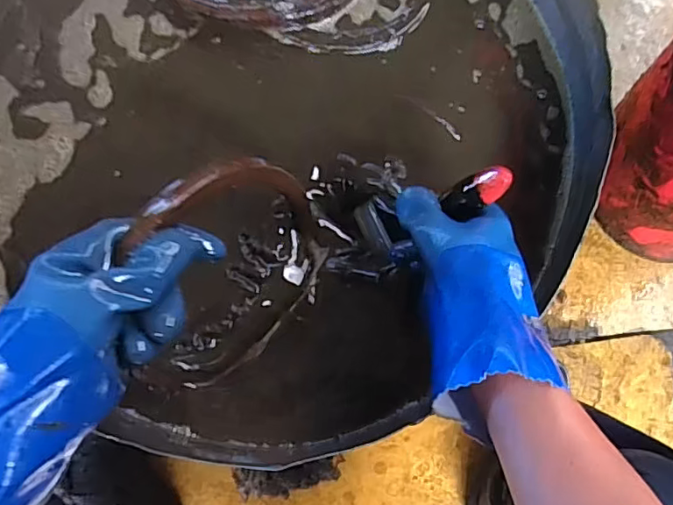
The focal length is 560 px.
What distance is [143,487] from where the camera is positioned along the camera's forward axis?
0.693 m

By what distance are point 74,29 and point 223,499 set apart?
21.93 inches

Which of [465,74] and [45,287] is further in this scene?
[465,74]

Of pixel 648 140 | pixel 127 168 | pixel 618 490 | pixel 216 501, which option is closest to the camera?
pixel 618 490

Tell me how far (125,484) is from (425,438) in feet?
1.249

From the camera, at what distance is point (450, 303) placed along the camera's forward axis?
0.361 m

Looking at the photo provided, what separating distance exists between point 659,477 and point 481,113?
0.353 meters

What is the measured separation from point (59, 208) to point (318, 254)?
216 millimetres

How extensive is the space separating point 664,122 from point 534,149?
220 millimetres

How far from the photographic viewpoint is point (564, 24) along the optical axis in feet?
1.729

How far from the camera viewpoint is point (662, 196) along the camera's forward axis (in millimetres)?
652

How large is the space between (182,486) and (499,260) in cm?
57.9

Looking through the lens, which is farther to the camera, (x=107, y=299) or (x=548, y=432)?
(x=107, y=299)

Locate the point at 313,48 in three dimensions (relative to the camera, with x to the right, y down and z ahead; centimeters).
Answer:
(-1.5, -18.2, 55.4)

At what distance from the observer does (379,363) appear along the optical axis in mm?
507

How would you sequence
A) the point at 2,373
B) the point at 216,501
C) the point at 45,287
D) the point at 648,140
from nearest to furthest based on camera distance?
the point at 2,373, the point at 45,287, the point at 648,140, the point at 216,501

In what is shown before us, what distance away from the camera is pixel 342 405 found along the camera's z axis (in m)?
0.500

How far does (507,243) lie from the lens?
401mm

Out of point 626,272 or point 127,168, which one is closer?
point 127,168

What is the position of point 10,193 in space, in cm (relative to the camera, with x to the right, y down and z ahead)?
(-26.1, -4.2, 52.1)

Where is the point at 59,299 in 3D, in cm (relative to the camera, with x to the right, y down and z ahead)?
(-15.5, 3.1, 35.0)

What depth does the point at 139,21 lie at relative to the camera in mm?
564

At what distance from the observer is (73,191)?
52.2 centimetres
